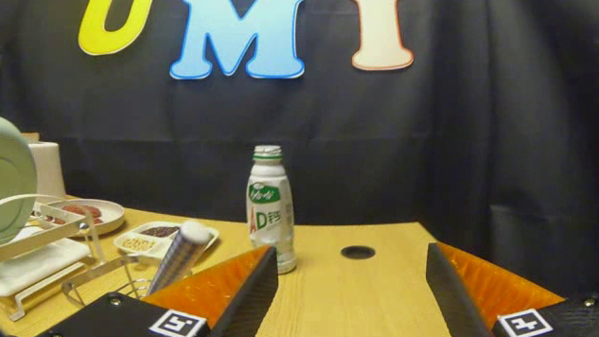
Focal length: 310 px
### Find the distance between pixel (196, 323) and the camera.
81 mm

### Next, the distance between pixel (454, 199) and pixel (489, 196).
100 mm

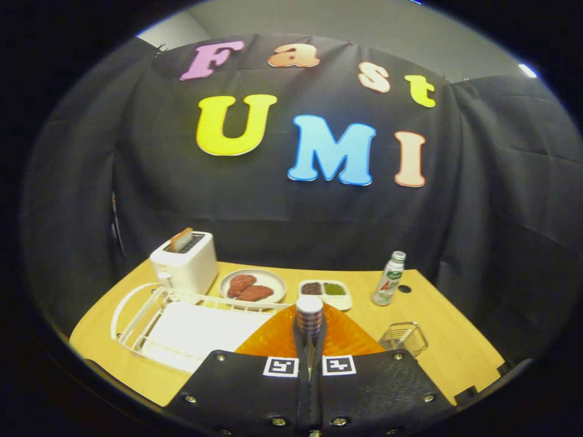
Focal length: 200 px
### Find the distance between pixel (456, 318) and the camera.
386 mm

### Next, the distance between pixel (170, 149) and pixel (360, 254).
1035 mm

